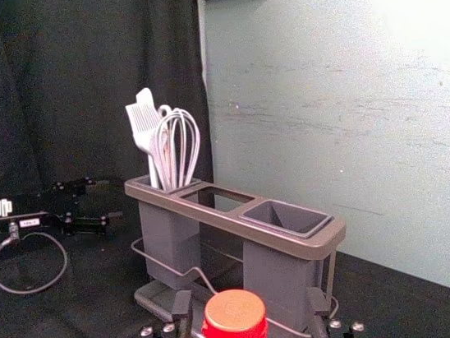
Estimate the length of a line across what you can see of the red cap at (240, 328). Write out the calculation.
Real size ≈ 3.0 cm
Edges: (202, 328), (267, 328)
Size in the image = 267 - 202 = 65 px
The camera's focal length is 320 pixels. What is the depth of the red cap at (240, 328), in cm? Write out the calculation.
Distance from the camera = focal length × real size / size in the image = 320 × 3.0 / 65 = 14.8 cm
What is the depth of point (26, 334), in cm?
36.5
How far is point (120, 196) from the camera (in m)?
0.724
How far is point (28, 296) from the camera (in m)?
0.422
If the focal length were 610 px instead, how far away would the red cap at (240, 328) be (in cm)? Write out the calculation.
Distance from the camera = focal length × real size / size in the image = 610 × 3.0 / 65 = 28.2 cm
